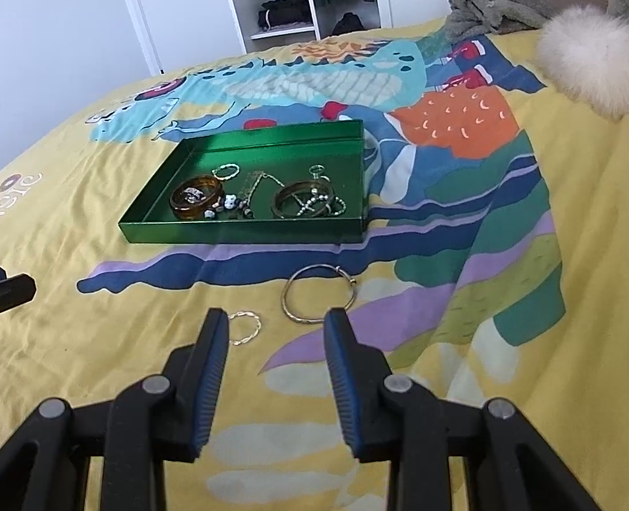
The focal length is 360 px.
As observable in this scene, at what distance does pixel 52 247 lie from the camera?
0.445 m

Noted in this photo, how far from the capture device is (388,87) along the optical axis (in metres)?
0.634

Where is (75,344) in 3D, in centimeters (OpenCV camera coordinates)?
(-25.8, 10.5, 31.7)

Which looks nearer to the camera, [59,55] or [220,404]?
[220,404]

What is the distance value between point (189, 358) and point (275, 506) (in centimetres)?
17.5

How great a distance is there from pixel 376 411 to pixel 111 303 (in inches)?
14.58

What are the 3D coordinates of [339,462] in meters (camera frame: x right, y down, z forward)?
(0.020, 0.138, 0.207)

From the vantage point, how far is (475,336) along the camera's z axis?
0.235 meters

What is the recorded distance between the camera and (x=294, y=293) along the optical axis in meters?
0.335

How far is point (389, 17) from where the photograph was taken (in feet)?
4.238

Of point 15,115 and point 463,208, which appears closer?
point 463,208

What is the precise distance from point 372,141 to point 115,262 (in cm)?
37.6

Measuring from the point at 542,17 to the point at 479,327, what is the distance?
0.769 meters

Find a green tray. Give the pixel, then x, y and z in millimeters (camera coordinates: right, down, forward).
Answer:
[244, 233], at (-75, -23, 378)

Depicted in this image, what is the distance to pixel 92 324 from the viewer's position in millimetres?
335

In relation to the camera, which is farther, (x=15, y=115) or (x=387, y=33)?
(x=15, y=115)

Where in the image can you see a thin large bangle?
[289,305]

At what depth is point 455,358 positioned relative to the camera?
9.32 inches

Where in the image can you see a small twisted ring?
(258, 325)

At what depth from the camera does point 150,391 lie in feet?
0.229
